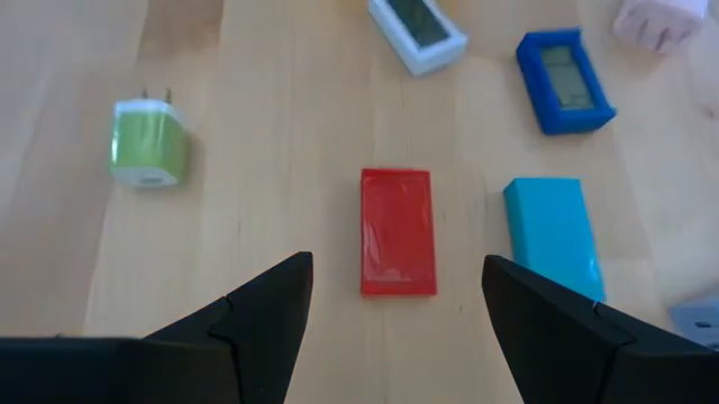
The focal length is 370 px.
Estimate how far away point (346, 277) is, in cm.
17.8
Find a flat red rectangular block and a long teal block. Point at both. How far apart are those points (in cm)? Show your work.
Flat red rectangular block: pixel (397, 229), depth ≈ 17.0 cm
Long teal block: pixel (554, 233), depth ≈ 17.2 cm
Offset across the image ≈ 7.5 cm
Depth offset = 17.2 − 17.0 = 0.2 cm
Total distance = √(offset across the image² + depth offset²) = √(7.5² + 0.2²) = 7.5 cm
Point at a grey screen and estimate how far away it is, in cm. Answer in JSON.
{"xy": [418, 31], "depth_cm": 21.5}
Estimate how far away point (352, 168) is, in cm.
19.8
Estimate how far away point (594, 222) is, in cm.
19.2
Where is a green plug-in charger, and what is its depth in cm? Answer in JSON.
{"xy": [146, 143], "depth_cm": 16.9}
